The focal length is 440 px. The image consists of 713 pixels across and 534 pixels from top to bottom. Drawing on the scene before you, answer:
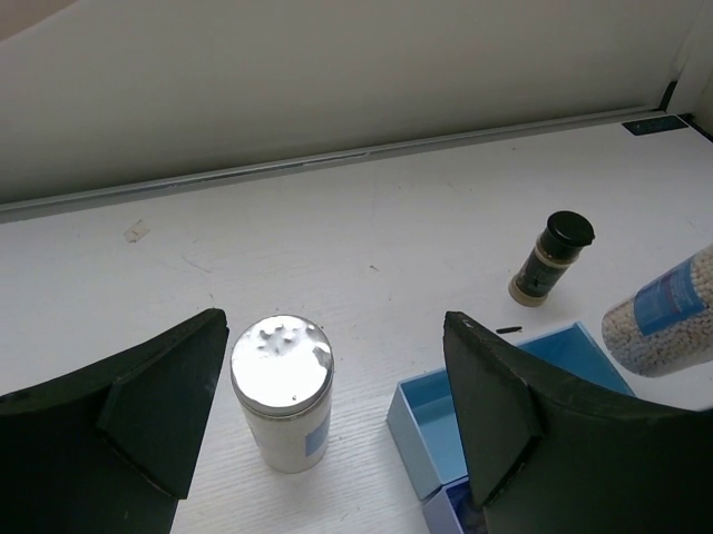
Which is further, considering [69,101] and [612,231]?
[612,231]

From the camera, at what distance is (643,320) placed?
28.2 centimetres

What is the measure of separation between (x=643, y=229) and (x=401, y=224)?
0.30 meters

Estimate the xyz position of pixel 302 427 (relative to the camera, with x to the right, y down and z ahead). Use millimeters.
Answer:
(-27, 93, 259)

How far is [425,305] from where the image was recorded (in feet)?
1.48

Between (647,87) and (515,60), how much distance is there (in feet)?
0.96

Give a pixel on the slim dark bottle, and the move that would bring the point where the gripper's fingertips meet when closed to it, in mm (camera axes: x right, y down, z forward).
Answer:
(550, 258), offset (192, -28, 251)

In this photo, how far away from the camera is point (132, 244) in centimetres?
47.4

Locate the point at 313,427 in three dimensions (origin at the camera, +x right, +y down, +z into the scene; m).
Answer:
(-0.021, 0.097, 0.271)

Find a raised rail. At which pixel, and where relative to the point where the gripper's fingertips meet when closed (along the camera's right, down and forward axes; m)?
(334,161), offset (-0.012, -0.163, 0.437)

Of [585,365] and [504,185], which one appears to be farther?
[504,185]

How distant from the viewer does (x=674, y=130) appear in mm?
673

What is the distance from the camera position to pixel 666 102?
74.7 centimetres

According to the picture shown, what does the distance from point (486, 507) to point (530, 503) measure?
2.9 cm

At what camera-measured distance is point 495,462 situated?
0.314 ft

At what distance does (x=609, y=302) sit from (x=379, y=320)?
9.96 inches

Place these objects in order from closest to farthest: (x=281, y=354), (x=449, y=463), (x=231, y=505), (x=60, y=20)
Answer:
(x=281, y=354) → (x=231, y=505) → (x=449, y=463) → (x=60, y=20)

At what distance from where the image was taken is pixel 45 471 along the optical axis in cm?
6.3

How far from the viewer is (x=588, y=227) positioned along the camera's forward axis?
0.39 m
